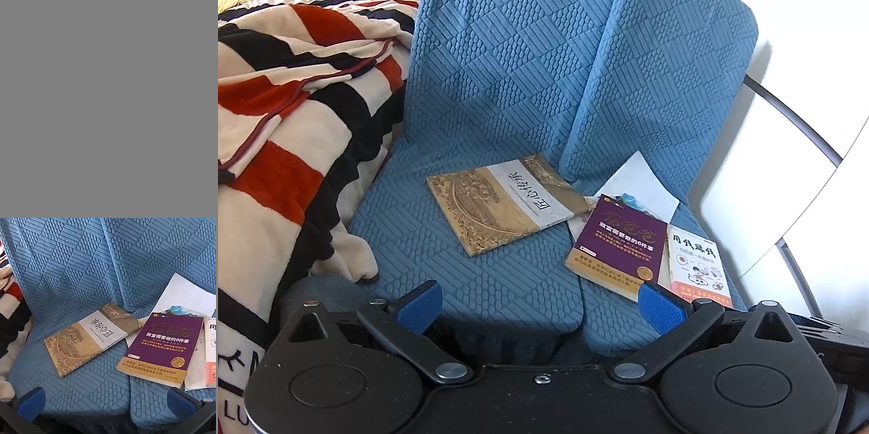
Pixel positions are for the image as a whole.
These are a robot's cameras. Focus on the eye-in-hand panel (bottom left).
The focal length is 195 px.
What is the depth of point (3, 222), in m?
0.462
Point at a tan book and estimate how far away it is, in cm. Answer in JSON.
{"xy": [89, 341], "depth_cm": 50.9}
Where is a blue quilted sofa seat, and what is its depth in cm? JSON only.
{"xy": [77, 390], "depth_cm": 41.2}
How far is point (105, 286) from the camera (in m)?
0.572
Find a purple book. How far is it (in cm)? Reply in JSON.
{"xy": [163, 348], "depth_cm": 40.6}
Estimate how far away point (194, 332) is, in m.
0.409
